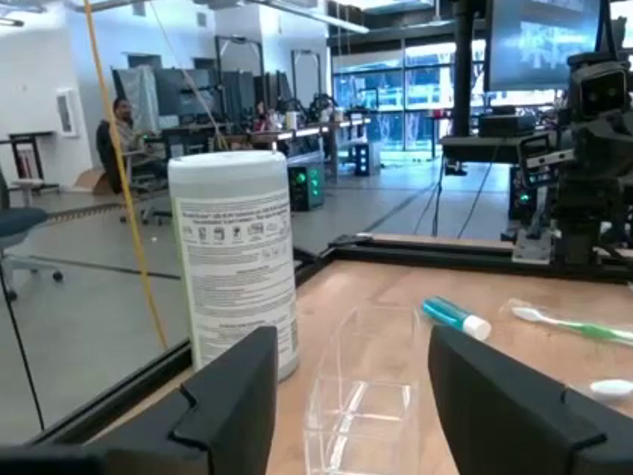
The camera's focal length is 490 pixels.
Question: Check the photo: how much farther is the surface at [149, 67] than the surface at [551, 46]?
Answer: around 3.54 m

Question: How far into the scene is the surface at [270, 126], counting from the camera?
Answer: around 5.19 m

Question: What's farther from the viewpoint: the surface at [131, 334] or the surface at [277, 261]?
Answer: the surface at [131, 334]

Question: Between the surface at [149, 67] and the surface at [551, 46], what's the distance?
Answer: around 4.38 m

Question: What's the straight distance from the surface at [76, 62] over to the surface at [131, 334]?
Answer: around 4.37 m

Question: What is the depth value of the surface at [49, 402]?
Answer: around 1.97 m

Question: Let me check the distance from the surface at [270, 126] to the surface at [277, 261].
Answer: around 4.91 m

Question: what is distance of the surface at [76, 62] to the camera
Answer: around 5.66 m

